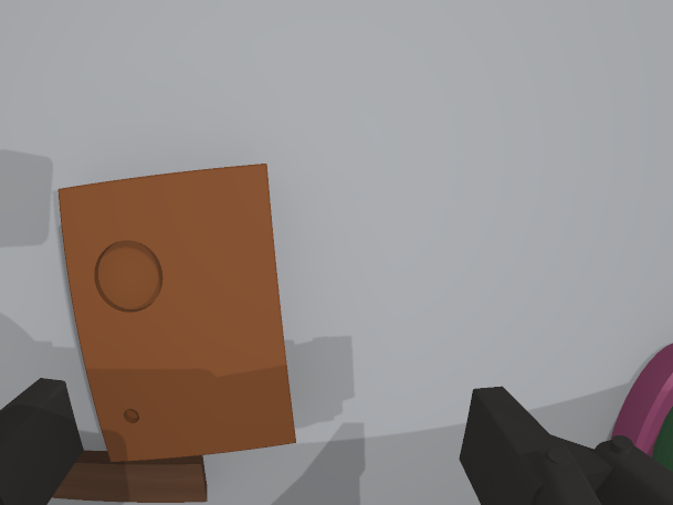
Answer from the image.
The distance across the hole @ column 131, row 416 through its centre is 0.5 cm.
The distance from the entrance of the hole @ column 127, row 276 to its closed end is 0.4 cm.
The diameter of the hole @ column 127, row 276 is 1.9 cm.
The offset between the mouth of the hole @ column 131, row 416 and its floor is 0.3 cm.
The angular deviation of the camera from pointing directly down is 15°.
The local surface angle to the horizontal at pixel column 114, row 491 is 0°.
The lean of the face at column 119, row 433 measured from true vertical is 90°.
